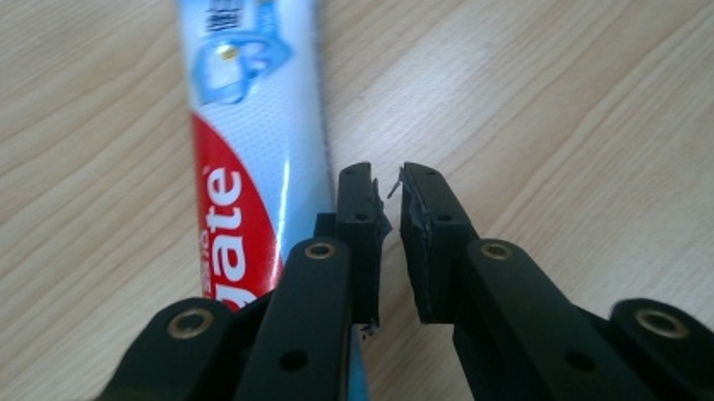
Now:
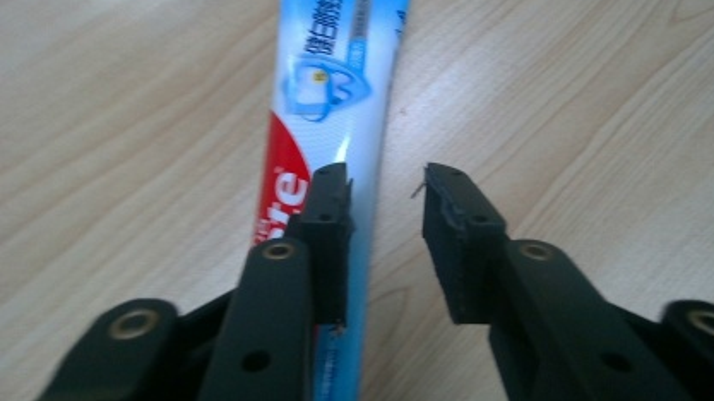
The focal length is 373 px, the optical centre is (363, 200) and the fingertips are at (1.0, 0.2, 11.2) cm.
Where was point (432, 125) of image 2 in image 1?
[394, 111]
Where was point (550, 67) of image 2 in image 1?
[531, 44]
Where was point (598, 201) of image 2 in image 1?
[586, 196]
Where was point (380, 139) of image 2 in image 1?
[322, 119]
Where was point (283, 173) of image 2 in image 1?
[212, 171]
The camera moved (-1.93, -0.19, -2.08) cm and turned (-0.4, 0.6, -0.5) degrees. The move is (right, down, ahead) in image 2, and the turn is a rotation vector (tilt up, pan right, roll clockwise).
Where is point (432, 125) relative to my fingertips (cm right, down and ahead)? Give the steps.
Same point in image 1: (394, 111)
Lens distortion: small
With the camera's turn undone = (394, 111) rotated by (0.4, -0.6, 0.5) degrees = (391, 109)
Parallax in x = 391 - 432 = -41 px
Pixels from centre = 391 - 363 = 28 px
Depth = (focal length · move right - pixels from centre · move ahead) / parallax = (373 · (-1.93) - 28 · (-2.08)) / (-41) = (-719.89 - (-58.24)) / (-41) = -661.65 / (-41) = 16.1 cm
Right of the camera = (x - centre x) · depth / focal length = (432 - 363) · 16.1 / 373 = 3.0 cm
Down from the camera = (y - centre y) · depth / focal length = (125 - 200) · 16.1 / 373 = -3.2 cm
Offset = (right, down, depth) - fingertips = (3.0, -3.2, 16.1) - (1.0, 0.2, 11.2) = (2.0, -3.4, 4.9) cm
Would closing now pinch that exact spot? no
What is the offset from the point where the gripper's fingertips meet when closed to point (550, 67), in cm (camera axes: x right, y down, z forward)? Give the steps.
Same point in image 1: (531, 44)
Lens distortion: small
With the camera's turn undone = (531, 44) rotated by (0.4, -0.6, 0.5) degrees = (528, 43)
Parallax in y = 43 - 67 = -24 px
Pixels from centre = 43 - 200 = -157 px
Depth = (focal length · move down - pixels from centre · move ahead) / parallax = (373 · (-0.19) - (-157) · (-2.08)) / (-24) = (-70.87 - 326.56) / (-24) = -397.43 / (-24) = 16.6 cm
Right of the camera = (x - centre x) · depth / focal length = (550 - 363) · 16.6 / 373 = 8.3 cm
Down from the camera = (y - centre y) · depth / focal length = (67 - 200) · 16.6 / 373 = -5.9 cm
Offset = (right, down, depth) - fingertips = (8.3, -5.9, 16.6) - (1.0, 0.2, 11.2) = (7.3, -6.1, 5.4) cm
Would closing now pinch that exact spot? no
